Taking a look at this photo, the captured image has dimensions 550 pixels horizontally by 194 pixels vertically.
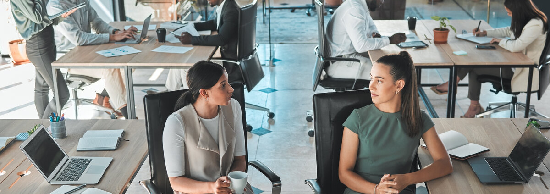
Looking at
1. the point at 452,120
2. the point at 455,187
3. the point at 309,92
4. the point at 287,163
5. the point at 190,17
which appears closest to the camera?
the point at 455,187

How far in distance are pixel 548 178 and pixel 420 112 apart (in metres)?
0.57

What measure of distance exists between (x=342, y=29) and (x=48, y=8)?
7.67 feet

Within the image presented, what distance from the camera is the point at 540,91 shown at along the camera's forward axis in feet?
13.1

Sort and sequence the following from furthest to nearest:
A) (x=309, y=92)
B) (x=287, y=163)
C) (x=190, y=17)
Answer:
(x=190, y=17) > (x=309, y=92) > (x=287, y=163)

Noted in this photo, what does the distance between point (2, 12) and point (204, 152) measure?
18.0ft

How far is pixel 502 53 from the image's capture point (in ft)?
12.8

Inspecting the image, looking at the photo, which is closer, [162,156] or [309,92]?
[162,156]

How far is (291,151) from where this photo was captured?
156 inches

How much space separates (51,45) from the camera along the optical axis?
4.09 metres

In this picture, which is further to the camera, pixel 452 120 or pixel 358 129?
pixel 452 120

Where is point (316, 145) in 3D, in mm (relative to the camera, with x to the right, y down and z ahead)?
(184, 218, 2344)

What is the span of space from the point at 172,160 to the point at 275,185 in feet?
1.43

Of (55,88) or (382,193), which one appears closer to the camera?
(382,193)

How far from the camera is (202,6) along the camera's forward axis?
22.5 feet

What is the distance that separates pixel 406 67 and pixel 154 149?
3.80ft

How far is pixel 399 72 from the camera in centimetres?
224

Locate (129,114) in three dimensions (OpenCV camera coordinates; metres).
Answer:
(-1.10, 0.13, 3.96)

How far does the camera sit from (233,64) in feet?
14.0

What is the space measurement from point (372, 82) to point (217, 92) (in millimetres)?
670

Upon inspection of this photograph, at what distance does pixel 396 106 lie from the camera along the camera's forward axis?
90.6 inches

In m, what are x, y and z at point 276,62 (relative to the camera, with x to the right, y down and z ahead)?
(0.01, -0.43, 6.53)

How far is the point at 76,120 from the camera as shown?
2.80 metres
